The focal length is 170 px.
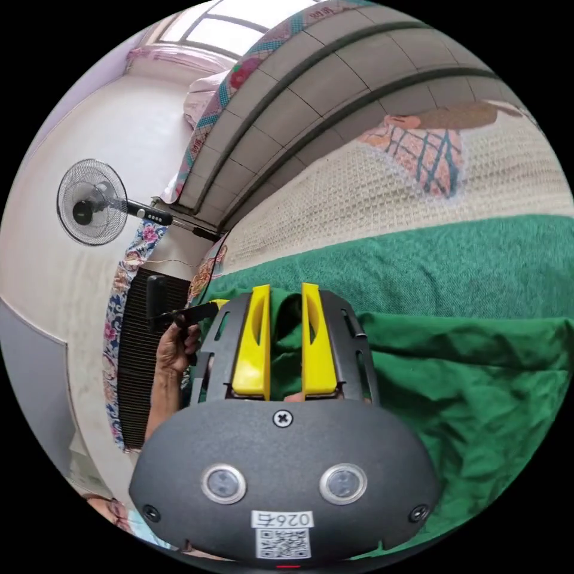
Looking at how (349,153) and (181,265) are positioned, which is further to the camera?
(181,265)

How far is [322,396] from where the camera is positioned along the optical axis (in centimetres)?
6.0

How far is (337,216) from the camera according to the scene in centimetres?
25.9

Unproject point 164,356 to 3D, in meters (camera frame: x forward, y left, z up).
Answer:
(0.251, 0.233, -0.119)

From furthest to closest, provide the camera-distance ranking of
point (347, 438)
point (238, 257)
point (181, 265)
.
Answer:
point (181, 265) → point (238, 257) → point (347, 438)

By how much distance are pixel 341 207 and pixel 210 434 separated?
12.13 inches

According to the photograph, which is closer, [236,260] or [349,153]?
[349,153]

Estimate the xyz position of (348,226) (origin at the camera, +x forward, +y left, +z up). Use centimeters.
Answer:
(23.6, -9.2, 10.1)

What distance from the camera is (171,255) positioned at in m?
1.244

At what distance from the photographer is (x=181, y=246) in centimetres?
130.0

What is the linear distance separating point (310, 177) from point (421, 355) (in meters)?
0.426

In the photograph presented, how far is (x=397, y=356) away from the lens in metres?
0.114

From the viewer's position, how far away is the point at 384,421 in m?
0.041

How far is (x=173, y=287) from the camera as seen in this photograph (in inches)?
48.29

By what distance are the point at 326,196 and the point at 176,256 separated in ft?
4.753

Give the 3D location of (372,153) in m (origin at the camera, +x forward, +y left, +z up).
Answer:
(0.220, -0.152, 0.249)

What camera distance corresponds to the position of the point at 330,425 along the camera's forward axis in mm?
42

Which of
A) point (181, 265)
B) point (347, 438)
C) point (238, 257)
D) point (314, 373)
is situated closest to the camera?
point (347, 438)

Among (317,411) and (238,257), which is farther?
(238,257)

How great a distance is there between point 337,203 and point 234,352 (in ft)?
0.949

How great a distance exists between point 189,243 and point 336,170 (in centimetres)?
147.3

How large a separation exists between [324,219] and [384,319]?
21.6cm

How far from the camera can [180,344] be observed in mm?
275
